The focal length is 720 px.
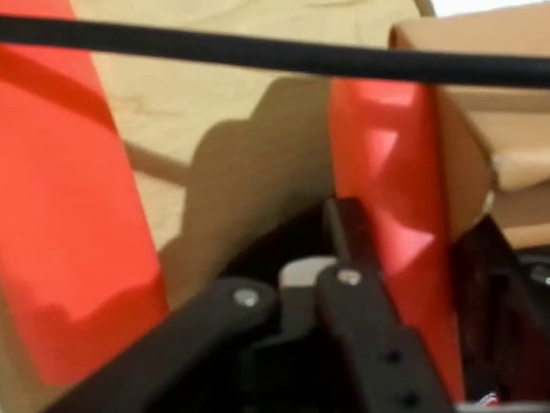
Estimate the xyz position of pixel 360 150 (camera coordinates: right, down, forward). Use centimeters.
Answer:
(1.9, -1.2, 15.6)

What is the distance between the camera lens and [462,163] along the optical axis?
5.69 inches

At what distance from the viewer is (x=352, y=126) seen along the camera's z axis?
15.7cm

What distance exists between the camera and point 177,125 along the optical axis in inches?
8.51

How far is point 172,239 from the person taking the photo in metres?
0.23

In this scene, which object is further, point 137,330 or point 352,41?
point 352,41

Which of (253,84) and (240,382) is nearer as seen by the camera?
(240,382)

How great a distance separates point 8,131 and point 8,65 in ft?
0.05

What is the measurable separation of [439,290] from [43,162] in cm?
10.1

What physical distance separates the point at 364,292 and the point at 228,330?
26mm

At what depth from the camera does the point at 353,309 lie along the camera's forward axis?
0.12 metres

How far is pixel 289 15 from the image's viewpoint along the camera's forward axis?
0.22 meters

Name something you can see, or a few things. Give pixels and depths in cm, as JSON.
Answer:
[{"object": "slim bright red plastic-looking bar", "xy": [406, 211], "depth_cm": 15.5}]

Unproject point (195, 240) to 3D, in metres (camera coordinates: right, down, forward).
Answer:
(-0.026, 0.011, 0.235)

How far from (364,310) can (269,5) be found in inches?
4.90

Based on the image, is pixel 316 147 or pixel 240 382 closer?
pixel 240 382

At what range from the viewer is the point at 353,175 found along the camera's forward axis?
0.525ft

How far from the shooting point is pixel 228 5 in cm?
20.8
